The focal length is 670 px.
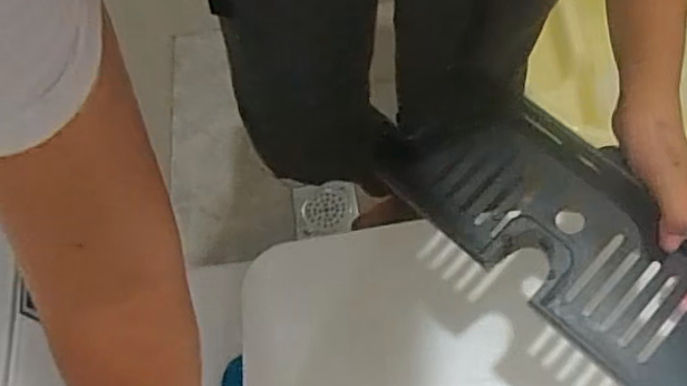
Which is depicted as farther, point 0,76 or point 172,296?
point 172,296

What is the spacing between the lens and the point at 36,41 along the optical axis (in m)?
0.265

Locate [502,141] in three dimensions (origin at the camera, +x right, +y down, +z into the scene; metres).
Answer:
(0.123, -0.040, 0.506)

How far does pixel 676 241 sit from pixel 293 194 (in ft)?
2.797

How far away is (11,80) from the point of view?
0.266 meters

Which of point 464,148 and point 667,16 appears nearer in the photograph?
point 667,16

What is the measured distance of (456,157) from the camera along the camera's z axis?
506 mm

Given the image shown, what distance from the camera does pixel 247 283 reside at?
2.174 ft

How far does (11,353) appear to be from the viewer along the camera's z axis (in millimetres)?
422

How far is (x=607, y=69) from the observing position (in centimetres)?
98.2

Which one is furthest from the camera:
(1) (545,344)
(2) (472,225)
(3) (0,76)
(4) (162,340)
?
(1) (545,344)

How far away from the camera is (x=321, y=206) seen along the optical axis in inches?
47.46

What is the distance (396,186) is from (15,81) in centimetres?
28.9

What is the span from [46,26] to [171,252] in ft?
0.503

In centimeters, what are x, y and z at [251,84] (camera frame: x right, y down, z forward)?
(-9.1, -11.1, 69.3)

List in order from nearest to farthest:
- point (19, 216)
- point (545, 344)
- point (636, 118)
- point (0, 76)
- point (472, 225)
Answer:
point (0, 76)
point (19, 216)
point (636, 118)
point (472, 225)
point (545, 344)

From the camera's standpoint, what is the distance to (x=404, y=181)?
0.503 metres

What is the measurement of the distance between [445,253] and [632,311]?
0.723 ft

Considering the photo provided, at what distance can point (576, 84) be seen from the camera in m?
0.999

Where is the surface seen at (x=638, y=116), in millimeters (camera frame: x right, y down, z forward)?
(199, -51, 434)

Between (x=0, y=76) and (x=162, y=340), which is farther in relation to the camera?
(x=162, y=340)

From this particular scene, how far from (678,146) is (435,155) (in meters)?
0.172

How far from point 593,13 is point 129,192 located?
33.39 inches
